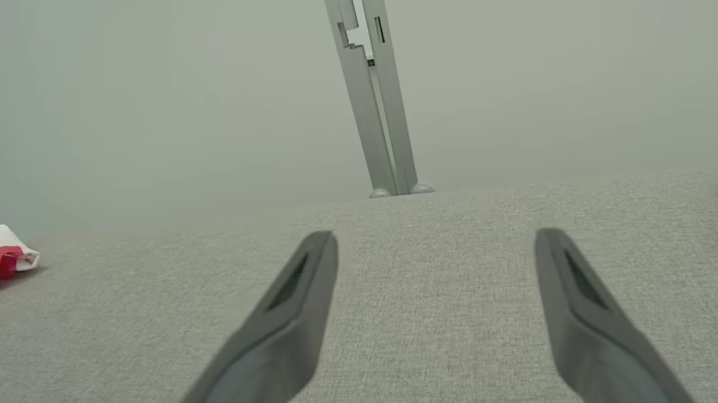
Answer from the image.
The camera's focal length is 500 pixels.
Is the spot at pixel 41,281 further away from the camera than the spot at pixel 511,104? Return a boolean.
False
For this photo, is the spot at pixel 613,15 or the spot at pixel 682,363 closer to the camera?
The spot at pixel 682,363.
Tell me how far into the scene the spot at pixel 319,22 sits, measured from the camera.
72.1 centimetres.
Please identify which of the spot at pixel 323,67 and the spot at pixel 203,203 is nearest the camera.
The spot at pixel 323,67.
